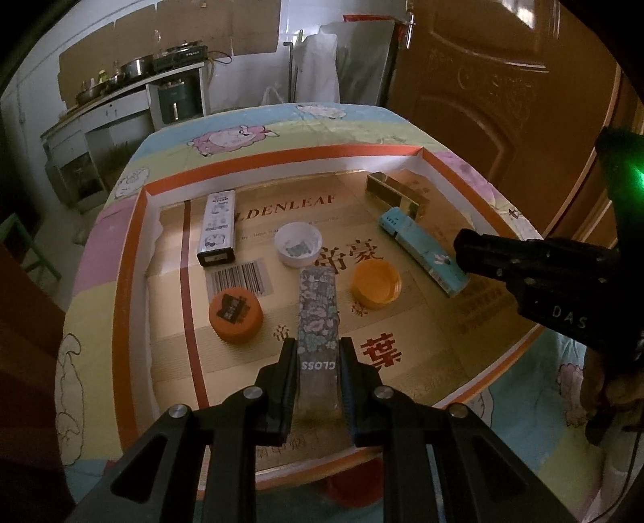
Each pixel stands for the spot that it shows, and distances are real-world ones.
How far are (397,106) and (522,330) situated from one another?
1058 millimetres

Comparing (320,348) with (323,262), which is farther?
(323,262)

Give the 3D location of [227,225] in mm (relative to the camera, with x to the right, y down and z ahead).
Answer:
(-65, -39, 164)

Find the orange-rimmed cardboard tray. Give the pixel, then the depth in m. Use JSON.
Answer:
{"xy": [133, 257], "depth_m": 0.137}

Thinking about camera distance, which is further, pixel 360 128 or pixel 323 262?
pixel 360 128

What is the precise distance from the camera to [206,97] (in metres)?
1.119

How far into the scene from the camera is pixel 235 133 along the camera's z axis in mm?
309

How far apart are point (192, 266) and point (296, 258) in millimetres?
74

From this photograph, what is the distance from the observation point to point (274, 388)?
0.270 feet

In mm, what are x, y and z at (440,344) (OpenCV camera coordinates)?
(77, 40, 140)

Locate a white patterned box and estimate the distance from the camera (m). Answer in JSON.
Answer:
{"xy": [217, 229], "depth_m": 0.161}

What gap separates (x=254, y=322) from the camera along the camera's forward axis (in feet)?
0.412

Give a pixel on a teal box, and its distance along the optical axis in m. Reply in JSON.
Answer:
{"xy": [424, 250], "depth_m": 0.166}

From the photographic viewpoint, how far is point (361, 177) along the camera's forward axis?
0.773 feet

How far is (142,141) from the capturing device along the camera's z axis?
119.0 centimetres

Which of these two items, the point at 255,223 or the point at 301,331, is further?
the point at 255,223

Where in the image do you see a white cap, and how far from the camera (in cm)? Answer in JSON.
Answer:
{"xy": [298, 244], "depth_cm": 15.9}

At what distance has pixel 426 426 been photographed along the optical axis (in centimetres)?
6.4

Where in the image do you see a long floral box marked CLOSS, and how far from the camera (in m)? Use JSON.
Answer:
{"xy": [318, 317], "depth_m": 0.122}

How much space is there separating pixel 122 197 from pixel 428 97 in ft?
3.075

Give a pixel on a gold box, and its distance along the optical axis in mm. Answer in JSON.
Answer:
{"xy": [396, 195], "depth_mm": 196}

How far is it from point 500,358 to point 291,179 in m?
0.236

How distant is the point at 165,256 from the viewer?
0.162 metres
